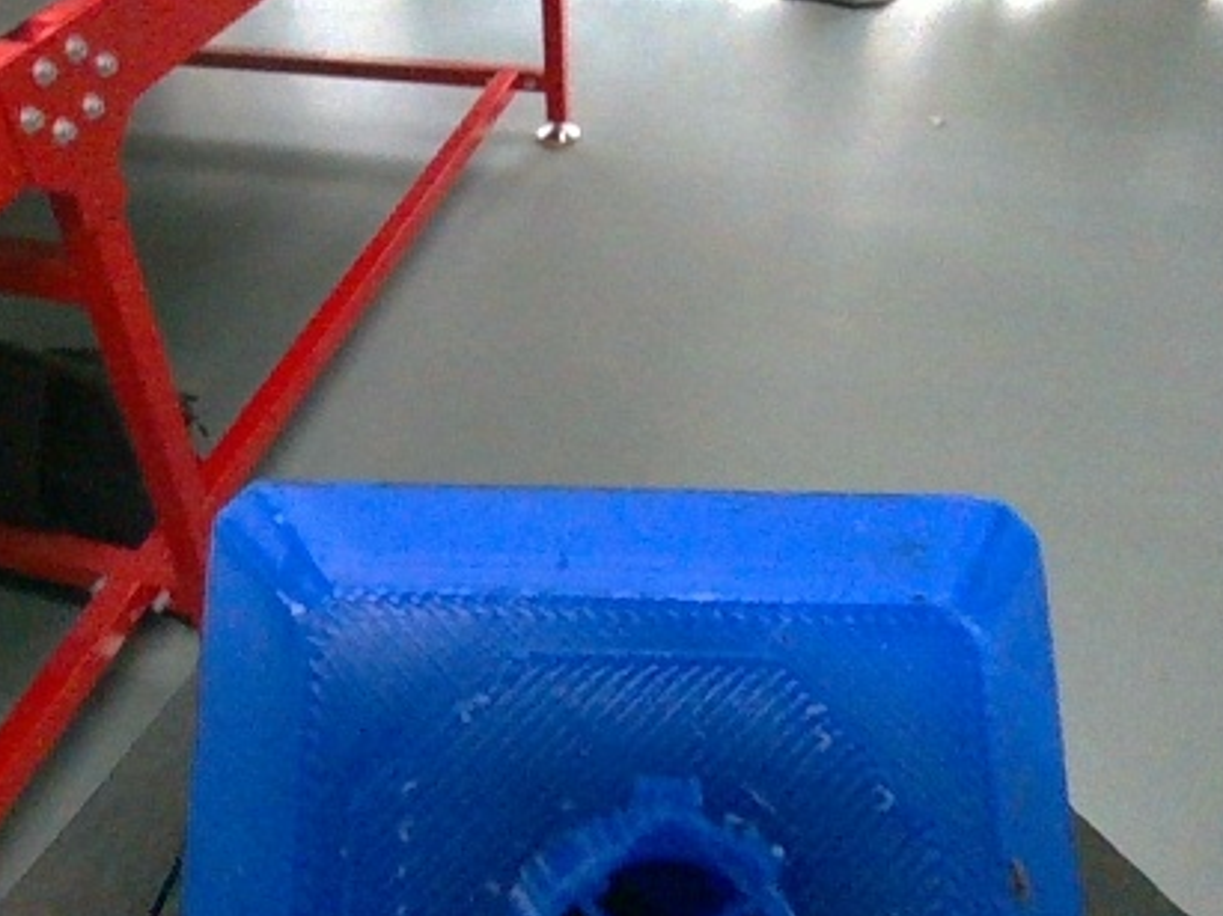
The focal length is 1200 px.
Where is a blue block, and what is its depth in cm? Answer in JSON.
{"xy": [572, 762], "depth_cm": 6.2}
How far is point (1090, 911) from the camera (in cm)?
6.7
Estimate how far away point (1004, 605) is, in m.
0.06
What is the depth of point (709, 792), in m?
0.06
